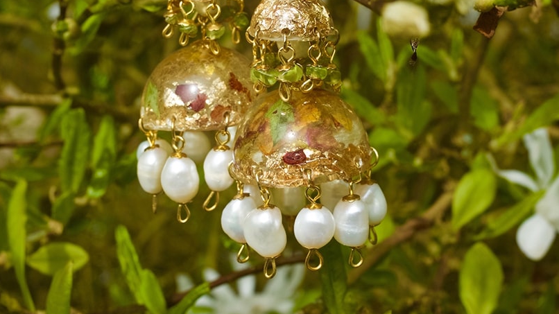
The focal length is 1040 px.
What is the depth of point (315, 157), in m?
0.210
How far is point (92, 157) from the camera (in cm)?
31.2
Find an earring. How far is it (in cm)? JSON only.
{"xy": [195, 73], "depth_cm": 23.5}
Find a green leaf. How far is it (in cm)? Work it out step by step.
Position in the image: (19, 237)
Edge pixels: (16, 184), (28, 309)
Span in the image = √((28 - 16)² + (309 - 184)²) = 126 px
Physical span ≈ 3.4 cm
Depth = focal length · physical span / span in the image = 1040 · 3.4 / 126 = 28.1 cm
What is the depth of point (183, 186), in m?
0.231
